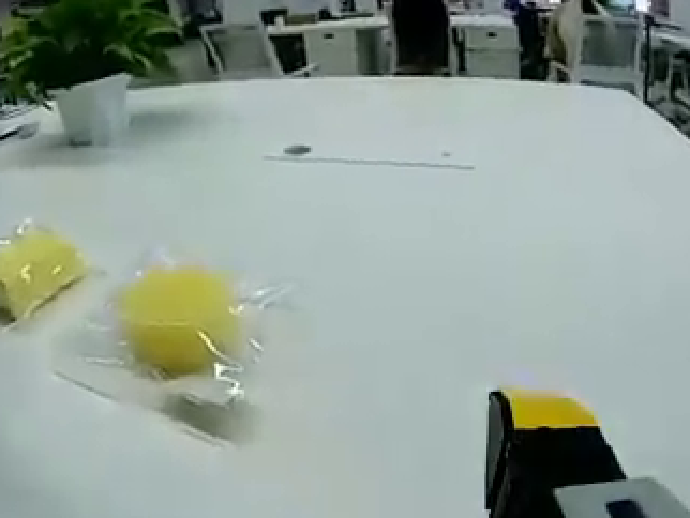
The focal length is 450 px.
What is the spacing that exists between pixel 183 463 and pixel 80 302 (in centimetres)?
19.8

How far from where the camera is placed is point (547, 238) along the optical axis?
1.328ft

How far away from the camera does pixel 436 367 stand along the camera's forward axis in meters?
0.283

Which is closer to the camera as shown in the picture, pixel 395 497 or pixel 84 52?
pixel 395 497

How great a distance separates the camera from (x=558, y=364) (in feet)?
0.897

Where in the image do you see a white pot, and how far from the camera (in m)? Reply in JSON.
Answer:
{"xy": [95, 112], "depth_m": 0.714}

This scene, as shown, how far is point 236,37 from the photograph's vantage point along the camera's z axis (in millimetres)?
2290

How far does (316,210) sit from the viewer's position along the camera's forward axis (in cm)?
47.5

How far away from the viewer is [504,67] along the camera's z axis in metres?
2.755

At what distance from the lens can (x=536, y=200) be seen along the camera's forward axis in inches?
18.63

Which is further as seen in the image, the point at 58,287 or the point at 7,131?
the point at 7,131

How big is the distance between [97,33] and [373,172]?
0.566 metres

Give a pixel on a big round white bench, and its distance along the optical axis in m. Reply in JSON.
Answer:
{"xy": [560, 253], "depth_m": 0.381}

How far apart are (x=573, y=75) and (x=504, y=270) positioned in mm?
2334

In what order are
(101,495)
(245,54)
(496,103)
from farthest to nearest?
(245,54) → (496,103) → (101,495)

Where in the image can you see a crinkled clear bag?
(178,320)

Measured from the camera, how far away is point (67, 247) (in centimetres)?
35.6

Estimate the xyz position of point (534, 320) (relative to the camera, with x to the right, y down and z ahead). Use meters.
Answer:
(0.142, 0.047, 0.313)

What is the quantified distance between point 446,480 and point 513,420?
0.458 ft

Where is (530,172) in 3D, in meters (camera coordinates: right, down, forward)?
(0.242, -0.100, 0.537)
